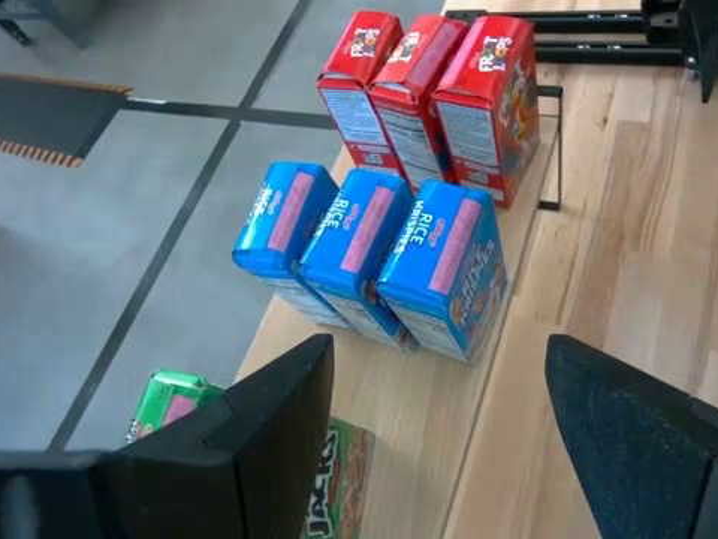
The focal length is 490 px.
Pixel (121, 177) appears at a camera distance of 2.312 metres.
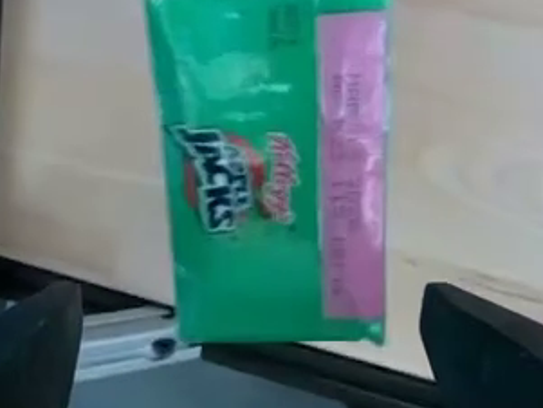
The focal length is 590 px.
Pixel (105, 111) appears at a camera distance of 0.244 metres.
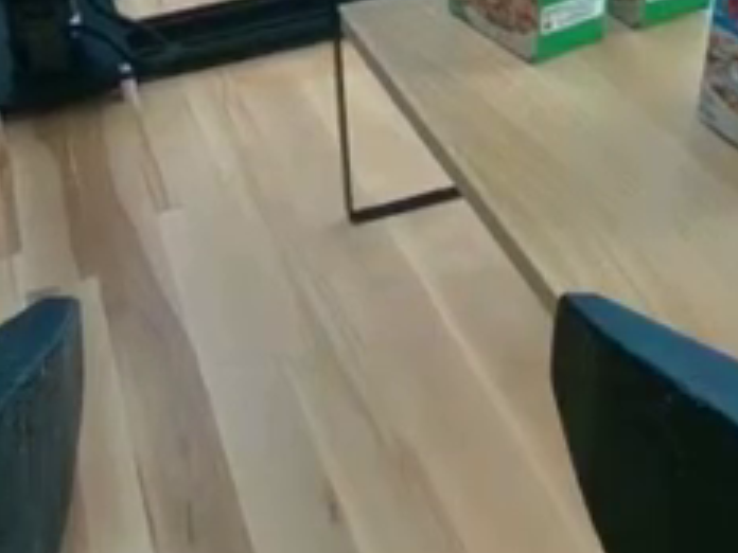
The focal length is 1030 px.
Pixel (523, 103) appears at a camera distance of 0.470 metres.
